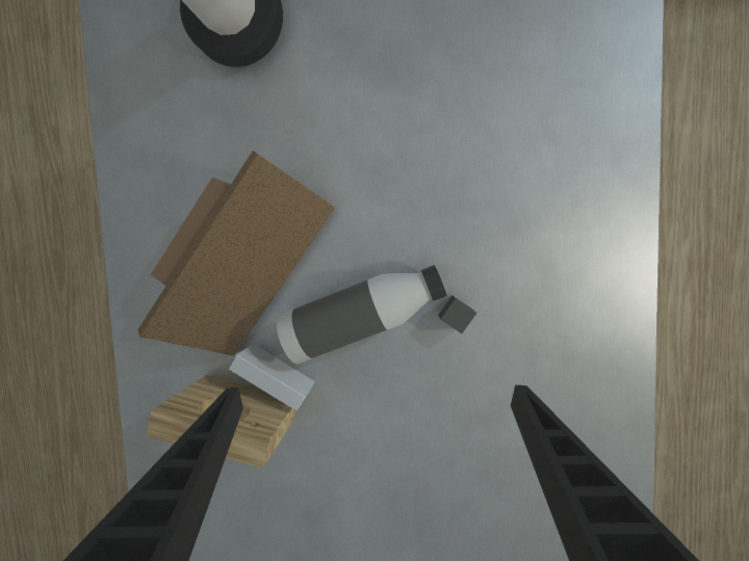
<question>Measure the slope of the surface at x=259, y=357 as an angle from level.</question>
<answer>90 degrees</answer>
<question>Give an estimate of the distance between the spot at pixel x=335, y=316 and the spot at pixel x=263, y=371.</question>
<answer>8.6 cm</answer>
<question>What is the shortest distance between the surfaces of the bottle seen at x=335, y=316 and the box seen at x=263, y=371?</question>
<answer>1.8 cm</answer>
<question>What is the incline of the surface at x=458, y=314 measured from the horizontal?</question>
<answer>0 degrees</answer>
